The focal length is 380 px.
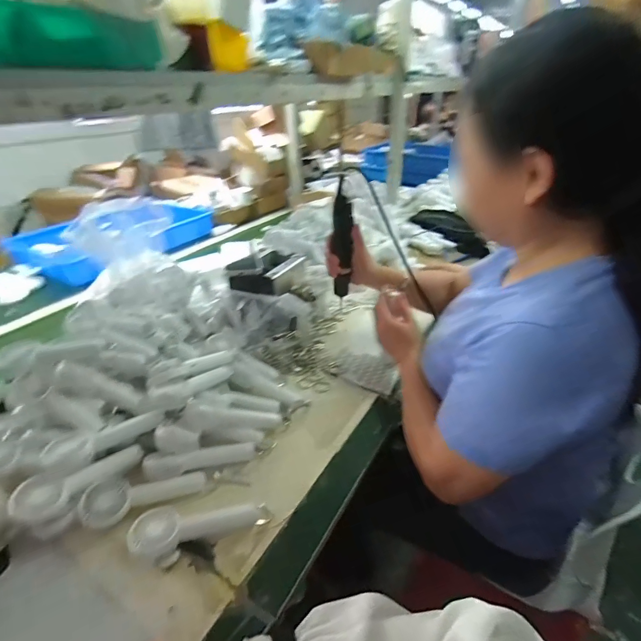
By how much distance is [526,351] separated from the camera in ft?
1.359

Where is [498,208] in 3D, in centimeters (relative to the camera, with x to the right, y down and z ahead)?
(21.6, -13.7, 46.2)

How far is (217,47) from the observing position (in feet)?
2.281

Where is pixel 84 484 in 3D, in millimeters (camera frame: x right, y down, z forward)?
(-302, 210, 486)

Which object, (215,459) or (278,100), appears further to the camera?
(278,100)

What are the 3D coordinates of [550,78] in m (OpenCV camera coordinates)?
(0.256, -0.270, 0.422)

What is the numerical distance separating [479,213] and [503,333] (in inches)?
6.37

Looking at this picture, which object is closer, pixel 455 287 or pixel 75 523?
pixel 75 523

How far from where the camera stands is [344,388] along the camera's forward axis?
701 millimetres

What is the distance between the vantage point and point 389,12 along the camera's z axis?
1.237 metres

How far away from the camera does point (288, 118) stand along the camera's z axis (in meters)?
1.592

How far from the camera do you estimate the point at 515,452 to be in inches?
17.11

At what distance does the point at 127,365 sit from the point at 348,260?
1.413 ft

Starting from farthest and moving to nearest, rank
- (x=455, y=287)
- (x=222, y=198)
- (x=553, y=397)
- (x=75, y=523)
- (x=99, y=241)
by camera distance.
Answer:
1. (x=222, y=198)
2. (x=99, y=241)
3. (x=455, y=287)
4. (x=75, y=523)
5. (x=553, y=397)

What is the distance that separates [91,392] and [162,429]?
0.120 meters

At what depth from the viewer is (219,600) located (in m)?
0.427

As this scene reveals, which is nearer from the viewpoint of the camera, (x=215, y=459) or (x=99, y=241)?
(x=215, y=459)

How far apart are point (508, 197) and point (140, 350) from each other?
57.8cm

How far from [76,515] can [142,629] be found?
152 millimetres

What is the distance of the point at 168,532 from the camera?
0.455m

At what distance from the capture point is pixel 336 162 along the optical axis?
2.609 meters

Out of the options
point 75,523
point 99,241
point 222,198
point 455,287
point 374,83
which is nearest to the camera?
point 75,523

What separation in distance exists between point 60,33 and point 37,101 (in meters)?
0.088
